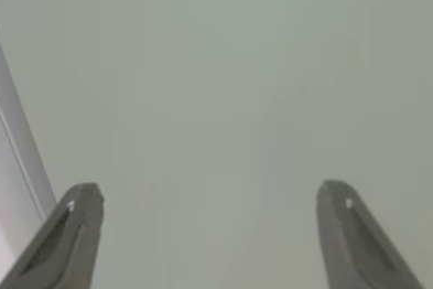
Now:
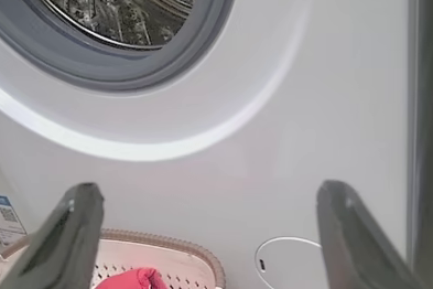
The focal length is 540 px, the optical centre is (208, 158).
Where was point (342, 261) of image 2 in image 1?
on the gripper
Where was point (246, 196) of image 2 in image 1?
out of view
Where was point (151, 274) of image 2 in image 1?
out of view
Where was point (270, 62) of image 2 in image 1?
out of view
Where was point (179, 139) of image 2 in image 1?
out of view
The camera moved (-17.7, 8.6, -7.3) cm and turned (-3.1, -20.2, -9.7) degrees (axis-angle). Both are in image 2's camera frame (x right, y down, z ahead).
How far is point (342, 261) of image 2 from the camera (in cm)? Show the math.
Match in image 1: it moves with the camera, so can't triangulate
Estimated depth ≈ 9.1 cm
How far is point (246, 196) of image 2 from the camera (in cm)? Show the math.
Match in image 1: out of view, so can't triangulate
Estimated depth ≈ 60.5 cm
